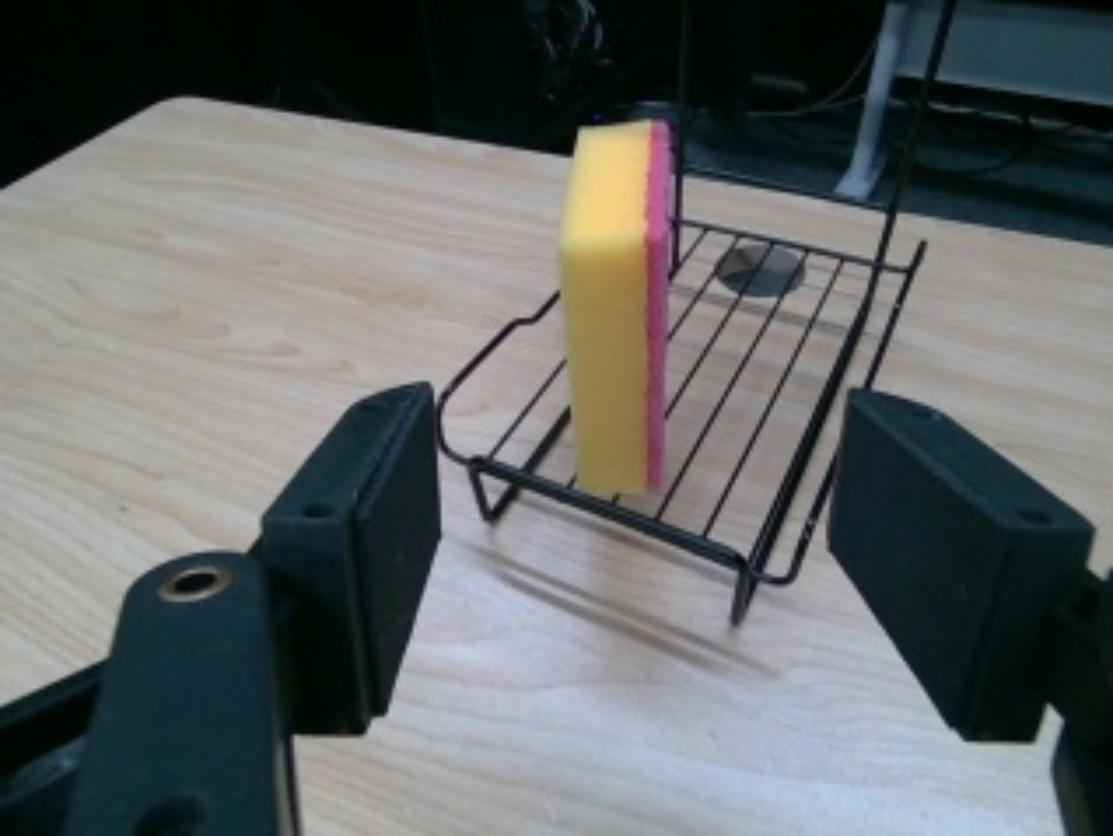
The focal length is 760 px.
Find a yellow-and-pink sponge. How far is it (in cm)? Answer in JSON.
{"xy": [614, 313], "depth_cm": 21.7}
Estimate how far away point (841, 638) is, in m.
0.270
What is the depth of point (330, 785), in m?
0.249
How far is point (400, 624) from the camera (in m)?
0.082
